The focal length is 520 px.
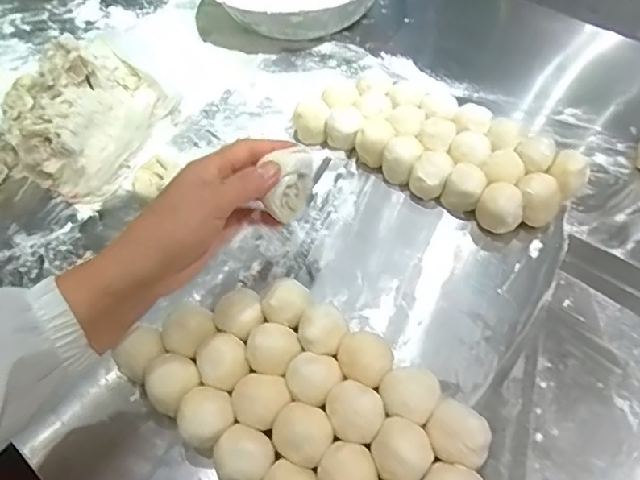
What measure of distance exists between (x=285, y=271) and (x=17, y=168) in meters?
0.347

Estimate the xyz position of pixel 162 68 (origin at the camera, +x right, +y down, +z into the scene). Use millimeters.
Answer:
(-192, -209, 634)

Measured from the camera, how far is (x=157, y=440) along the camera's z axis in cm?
41.6

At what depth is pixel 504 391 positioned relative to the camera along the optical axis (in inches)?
16.86

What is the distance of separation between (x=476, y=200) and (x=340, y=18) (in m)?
0.311

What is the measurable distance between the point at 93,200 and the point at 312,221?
0.786ft

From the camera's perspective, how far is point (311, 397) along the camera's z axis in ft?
1.317

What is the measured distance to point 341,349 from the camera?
419 millimetres

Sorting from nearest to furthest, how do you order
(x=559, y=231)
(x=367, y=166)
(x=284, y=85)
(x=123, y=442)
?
(x=123, y=442)
(x=559, y=231)
(x=367, y=166)
(x=284, y=85)

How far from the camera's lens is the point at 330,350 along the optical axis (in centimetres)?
42.1

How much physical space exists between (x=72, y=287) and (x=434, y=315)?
0.295 metres

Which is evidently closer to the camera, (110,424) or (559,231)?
(110,424)

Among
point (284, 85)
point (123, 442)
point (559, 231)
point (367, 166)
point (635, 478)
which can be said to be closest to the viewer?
point (635, 478)

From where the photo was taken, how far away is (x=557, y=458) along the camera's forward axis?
1.305ft

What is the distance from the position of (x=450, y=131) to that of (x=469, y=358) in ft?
0.781

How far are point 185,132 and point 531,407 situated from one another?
18.47 inches

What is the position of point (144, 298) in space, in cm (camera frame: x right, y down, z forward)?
(-12.4, 4.1, 37.0)

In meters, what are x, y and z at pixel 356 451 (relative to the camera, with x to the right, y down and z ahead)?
(0.026, 0.150, 0.369)

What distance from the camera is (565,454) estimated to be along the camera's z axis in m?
0.399

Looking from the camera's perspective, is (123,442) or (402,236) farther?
(402,236)

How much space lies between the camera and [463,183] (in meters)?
0.499

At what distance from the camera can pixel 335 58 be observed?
68.1cm

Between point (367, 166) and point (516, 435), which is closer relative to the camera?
point (516, 435)
